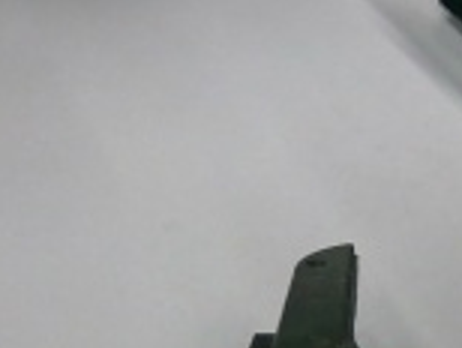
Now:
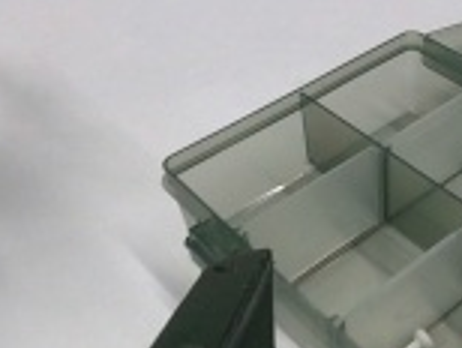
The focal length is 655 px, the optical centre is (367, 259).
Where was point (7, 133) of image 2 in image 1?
out of view
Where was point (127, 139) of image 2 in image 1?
out of view
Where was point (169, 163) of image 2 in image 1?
out of view
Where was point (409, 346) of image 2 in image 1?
out of view
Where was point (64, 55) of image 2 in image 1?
out of view
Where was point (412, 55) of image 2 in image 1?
out of view
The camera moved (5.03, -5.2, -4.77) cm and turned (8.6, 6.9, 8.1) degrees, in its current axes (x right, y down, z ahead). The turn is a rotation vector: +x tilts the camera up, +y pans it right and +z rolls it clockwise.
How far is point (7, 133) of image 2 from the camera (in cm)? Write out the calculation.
Match in image 1: out of view, so can't triangulate
Depth by eye ≈ 31.4 cm
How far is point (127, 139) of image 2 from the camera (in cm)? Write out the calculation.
Match in image 1: out of view, so can't triangulate
Depth by eye ≈ 30.9 cm
